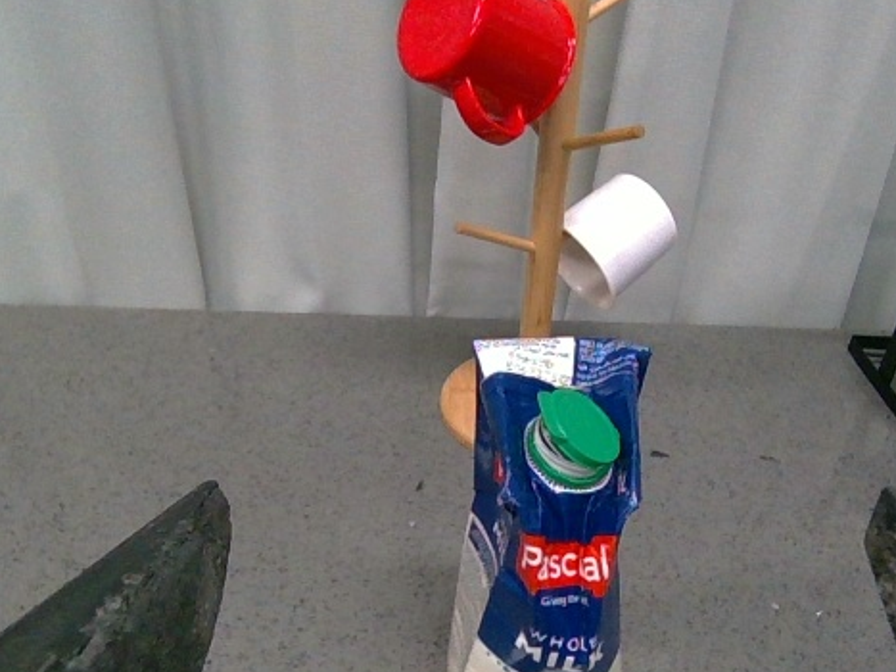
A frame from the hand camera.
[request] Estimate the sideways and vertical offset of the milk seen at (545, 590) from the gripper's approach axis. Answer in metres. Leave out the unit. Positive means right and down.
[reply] 0.014, 0.122
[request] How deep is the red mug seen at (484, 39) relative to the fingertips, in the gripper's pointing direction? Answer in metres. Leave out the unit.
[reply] 0.328
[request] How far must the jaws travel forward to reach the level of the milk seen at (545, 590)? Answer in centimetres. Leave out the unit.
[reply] 10.4
